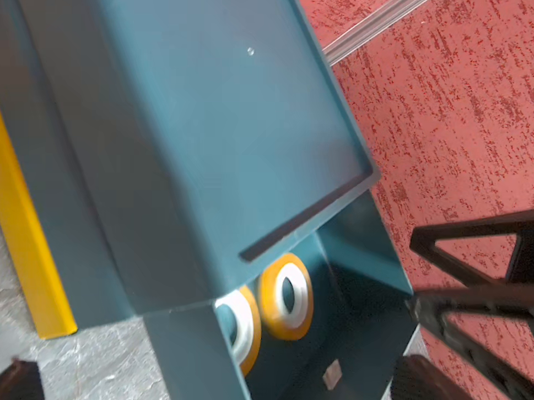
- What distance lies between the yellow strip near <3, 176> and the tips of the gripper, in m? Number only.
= 0.232
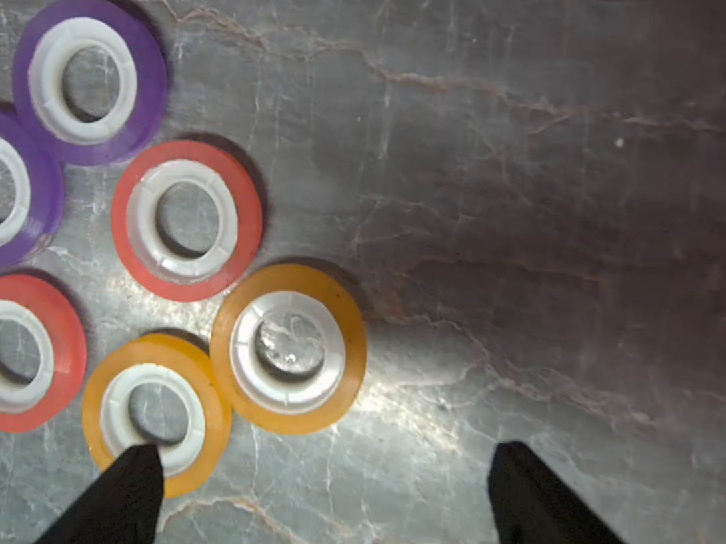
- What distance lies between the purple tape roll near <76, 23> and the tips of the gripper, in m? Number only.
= 0.151
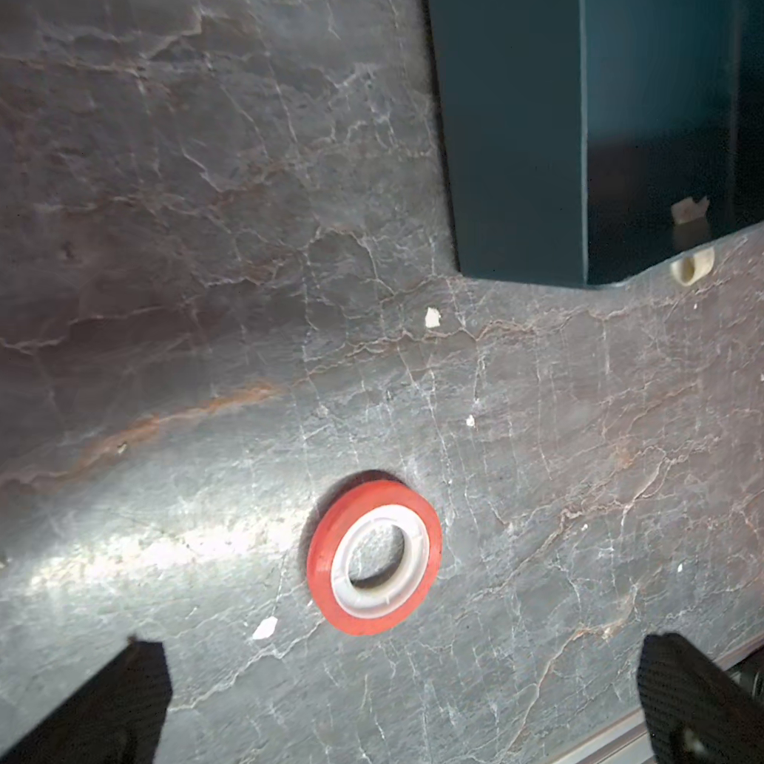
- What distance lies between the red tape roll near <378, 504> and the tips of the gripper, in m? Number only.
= 0.081
